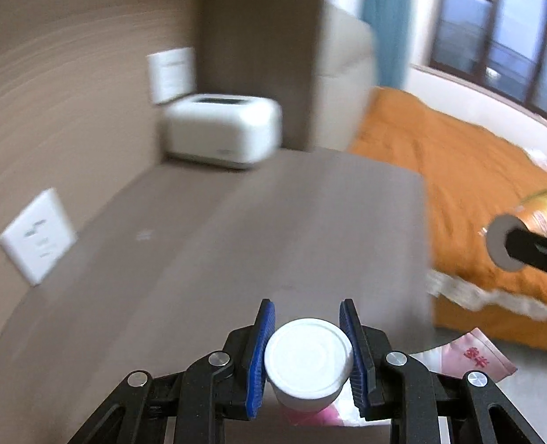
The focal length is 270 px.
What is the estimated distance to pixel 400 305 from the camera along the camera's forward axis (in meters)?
0.229

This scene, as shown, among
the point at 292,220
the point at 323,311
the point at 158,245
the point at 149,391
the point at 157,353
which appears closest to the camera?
the point at 149,391

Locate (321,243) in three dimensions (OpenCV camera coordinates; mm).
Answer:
(52, 24, 291)

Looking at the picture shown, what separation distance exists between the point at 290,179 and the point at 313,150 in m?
0.109

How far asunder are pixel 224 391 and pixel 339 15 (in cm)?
95.6

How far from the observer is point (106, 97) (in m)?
0.288

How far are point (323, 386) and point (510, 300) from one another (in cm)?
95.4

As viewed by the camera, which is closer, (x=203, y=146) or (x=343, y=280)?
(x=343, y=280)

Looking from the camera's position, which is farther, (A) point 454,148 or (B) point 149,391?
(A) point 454,148

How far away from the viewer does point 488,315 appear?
2.349ft

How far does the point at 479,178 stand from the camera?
3.232 feet

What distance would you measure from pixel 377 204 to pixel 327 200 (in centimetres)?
6.9

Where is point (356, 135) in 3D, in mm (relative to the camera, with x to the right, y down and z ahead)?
(349, -378, 1098)

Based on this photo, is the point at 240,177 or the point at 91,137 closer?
the point at 91,137

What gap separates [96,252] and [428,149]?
134.6 cm

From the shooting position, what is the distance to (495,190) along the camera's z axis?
92.6 cm

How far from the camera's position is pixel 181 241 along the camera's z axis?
0.958ft

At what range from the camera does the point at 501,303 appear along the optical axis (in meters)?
0.642

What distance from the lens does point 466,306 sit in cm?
67.9

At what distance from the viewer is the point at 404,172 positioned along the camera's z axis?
0.423 m

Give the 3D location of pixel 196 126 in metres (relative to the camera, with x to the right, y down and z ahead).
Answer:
(-0.117, -0.143, 0.379)

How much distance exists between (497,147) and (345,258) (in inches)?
76.43

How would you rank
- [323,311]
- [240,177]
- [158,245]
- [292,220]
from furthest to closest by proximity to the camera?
[240,177] > [292,220] > [158,245] > [323,311]
